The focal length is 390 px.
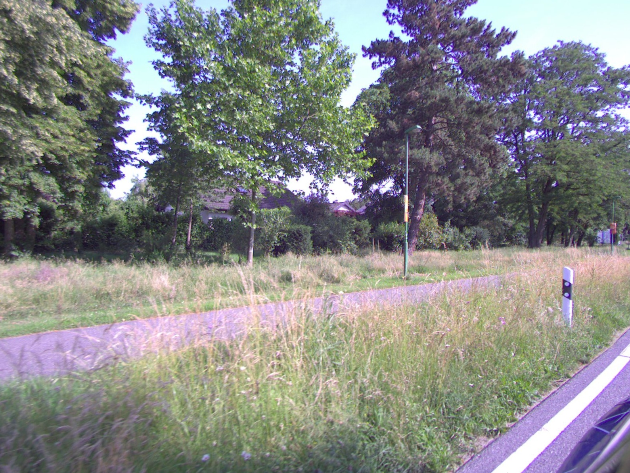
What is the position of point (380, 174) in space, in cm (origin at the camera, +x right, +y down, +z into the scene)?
(527, -491, 3253)

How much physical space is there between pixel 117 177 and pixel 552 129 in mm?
40788

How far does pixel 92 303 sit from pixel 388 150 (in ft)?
52.8

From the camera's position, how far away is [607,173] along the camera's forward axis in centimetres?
3253

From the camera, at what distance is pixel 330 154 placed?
14.3 m

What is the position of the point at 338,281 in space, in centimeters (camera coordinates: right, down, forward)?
(71, 133, 1220)

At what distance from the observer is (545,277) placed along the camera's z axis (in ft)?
27.0

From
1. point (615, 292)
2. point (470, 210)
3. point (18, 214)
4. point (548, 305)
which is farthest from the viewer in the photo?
point (470, 210)

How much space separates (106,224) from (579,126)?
3793cm

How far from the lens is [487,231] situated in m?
33.0

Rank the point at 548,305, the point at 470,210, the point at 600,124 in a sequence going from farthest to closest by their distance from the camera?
the point at 470,210
the point at 600,124
the point at 548,305

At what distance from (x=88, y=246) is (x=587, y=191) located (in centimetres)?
4317

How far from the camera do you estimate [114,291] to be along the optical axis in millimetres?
7903

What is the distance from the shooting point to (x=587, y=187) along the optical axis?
113 ft

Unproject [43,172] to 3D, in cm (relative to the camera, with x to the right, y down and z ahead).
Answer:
(-962, -216, 1328)

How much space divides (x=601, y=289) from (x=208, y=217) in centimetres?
2379

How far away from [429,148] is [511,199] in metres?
25.9

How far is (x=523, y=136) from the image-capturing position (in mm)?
40406

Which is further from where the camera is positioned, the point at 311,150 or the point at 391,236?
the point at 391,236

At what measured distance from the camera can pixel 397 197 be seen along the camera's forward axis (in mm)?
33911

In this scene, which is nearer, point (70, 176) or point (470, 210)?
point (70, 176)

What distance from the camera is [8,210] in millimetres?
12418

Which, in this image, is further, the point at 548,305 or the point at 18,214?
the point at 18,214
